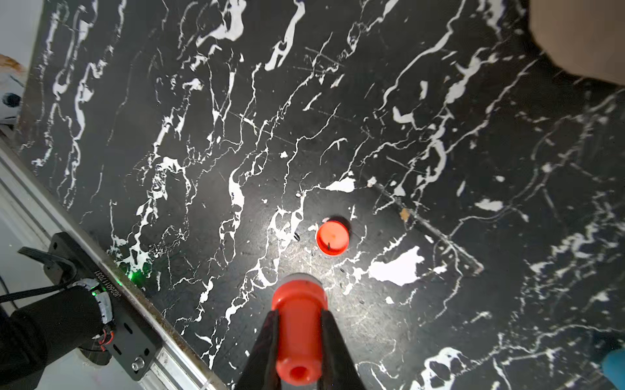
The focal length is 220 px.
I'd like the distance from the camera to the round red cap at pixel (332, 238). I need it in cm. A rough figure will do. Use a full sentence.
The camera sees the round red cap at pixel (332, 238) at a depth of 18 centimeters.
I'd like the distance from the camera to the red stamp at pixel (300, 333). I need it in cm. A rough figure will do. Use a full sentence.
The camera sees the red stamp at pixel (300, 333) at a depth of 8 centimeters.
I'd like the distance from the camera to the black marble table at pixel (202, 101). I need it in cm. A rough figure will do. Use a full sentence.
The camera sees the black marble table at pixel (202, 101) at a depth of 20 centimeters.
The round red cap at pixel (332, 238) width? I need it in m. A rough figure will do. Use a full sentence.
The real width of the round red cap at pixel (332, 238) is roughly 0.03 meters.
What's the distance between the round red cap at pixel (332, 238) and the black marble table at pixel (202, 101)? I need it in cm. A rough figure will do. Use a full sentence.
The round red cap at pixel (332, 238) and the black marble table at pixel (202, 101) sit about 16 centimeters from each other.
